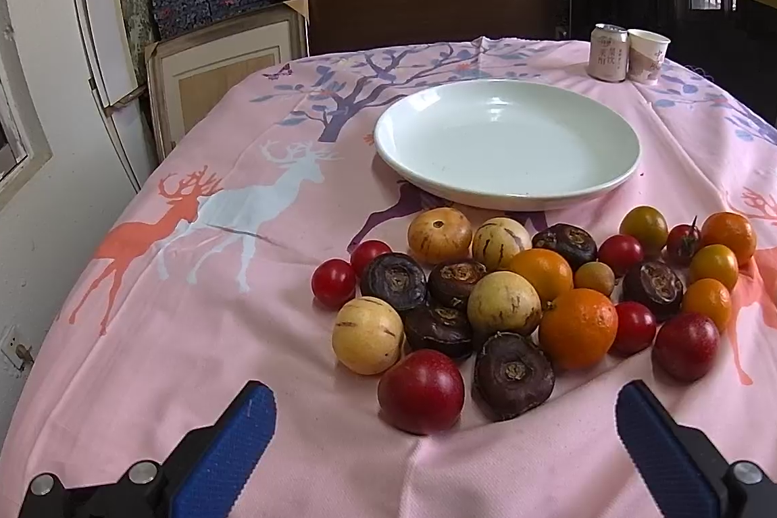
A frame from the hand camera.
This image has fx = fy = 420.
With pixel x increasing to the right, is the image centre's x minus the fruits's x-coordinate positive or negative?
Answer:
negative
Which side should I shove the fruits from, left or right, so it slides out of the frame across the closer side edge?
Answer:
left
